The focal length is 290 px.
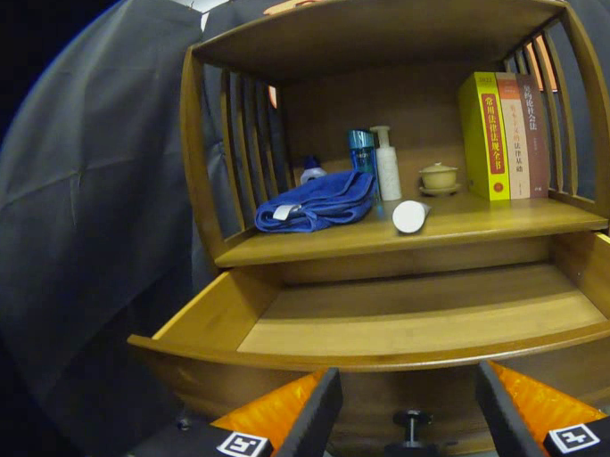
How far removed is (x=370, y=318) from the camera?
406 millimetres

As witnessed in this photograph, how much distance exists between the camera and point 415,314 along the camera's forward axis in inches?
15.13

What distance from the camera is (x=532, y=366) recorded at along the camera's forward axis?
0.113 m

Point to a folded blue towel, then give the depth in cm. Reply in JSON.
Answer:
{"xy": [318, 201], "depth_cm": 49.7}

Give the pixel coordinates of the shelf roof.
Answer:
(381,26)

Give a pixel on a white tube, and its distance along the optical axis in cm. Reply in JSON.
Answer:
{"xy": [409, 216], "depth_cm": 34.7}

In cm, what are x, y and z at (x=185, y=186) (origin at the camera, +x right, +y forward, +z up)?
(-47.5, 105.9, 18.8)

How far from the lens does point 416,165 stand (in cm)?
66.7

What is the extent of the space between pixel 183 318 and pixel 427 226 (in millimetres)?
358

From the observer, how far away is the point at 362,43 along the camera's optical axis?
490 millimetres

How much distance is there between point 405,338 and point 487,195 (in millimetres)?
359

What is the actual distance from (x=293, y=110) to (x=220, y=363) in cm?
72.0

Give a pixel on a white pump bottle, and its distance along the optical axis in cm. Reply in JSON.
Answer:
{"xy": [387, 164], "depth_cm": 64.2}

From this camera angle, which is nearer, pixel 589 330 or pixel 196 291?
pixel 589 330

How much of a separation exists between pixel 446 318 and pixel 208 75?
4.559 ft

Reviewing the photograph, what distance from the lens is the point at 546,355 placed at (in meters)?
0.108

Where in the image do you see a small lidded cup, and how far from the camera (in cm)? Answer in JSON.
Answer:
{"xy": [439, 178], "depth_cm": 57.4}

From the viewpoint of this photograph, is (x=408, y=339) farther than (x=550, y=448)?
Yes

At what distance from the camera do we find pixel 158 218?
93.1 cm

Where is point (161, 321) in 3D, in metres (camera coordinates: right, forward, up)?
(-0.514, 0.856, -0.321)

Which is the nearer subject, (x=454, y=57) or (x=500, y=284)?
(x=500, y=284)

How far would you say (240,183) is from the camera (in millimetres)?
551

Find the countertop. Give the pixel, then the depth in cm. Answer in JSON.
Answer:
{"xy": [506, 222], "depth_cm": 31.9}
